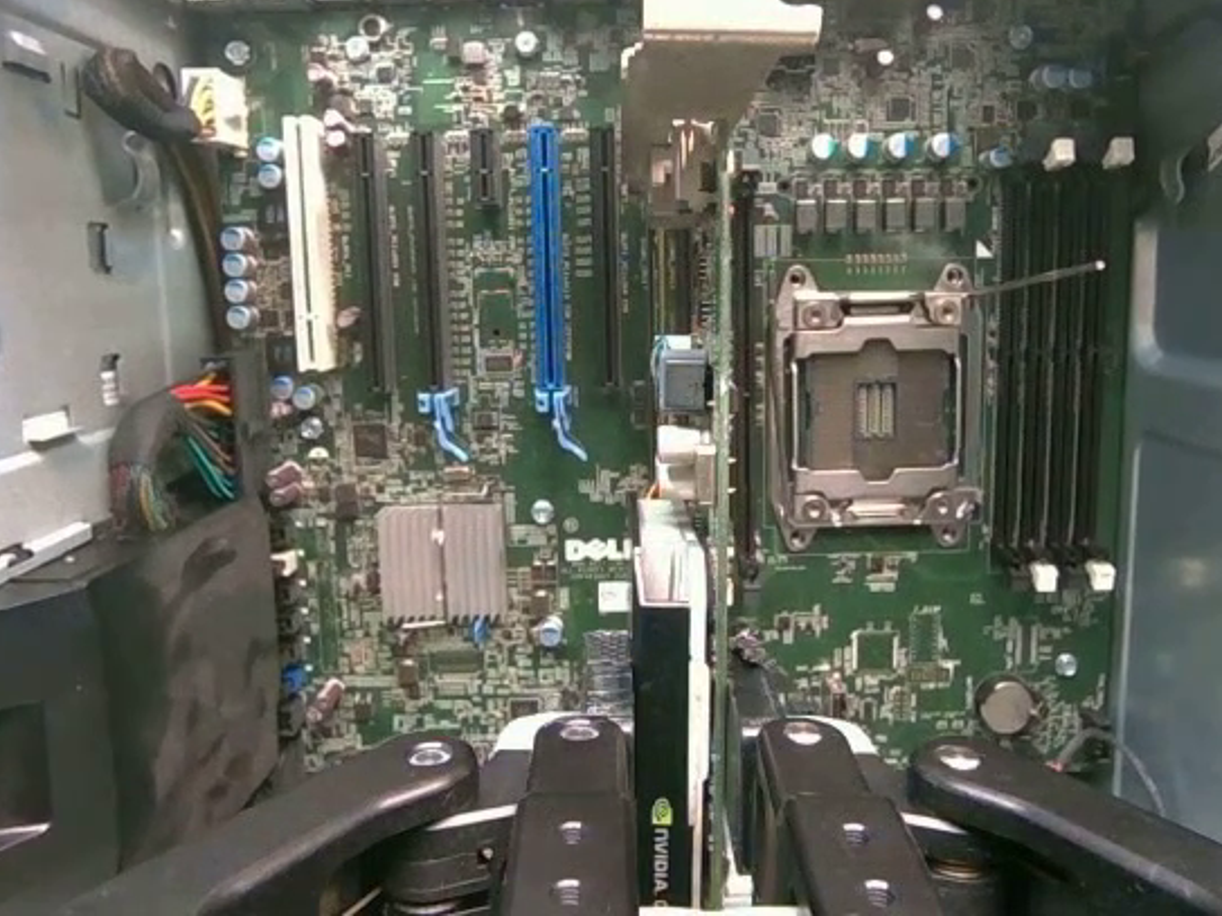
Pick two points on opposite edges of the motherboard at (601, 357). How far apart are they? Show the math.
Real span ≈ 30.5 cm
Endpoints: (270, 372), (1122, 334)
Span in pixels = √((1122 - 270)² + (372 - 334)²) = 853 px
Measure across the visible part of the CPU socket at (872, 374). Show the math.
Real span ≈ 8.4 cm
Endpoints: (871, 292), (874, 526)
Span in pixels = √((874 - 871)² + (526 - 292)²) = 234 px
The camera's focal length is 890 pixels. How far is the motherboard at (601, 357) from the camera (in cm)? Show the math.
Distance = focal length · real span / span in pixels = 890 · 30.5 / 853 = 31.8 cm
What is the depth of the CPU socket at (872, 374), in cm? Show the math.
Distance = focal length · real span / span in pixels = 890 · 8.4 / 234 = 31.9 cm
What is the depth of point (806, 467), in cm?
31.8
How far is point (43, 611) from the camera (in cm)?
19.9
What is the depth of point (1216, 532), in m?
0.272
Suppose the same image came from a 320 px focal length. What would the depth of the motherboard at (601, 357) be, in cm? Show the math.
Distance = focal length · real span / span in pixels = 320 · 30.5 / 853 = 11.4 cm
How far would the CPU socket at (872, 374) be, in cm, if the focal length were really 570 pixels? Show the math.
Distance = focal length · real span / span in pixels = 570 · 8.4 / 234 = 20.5 cm
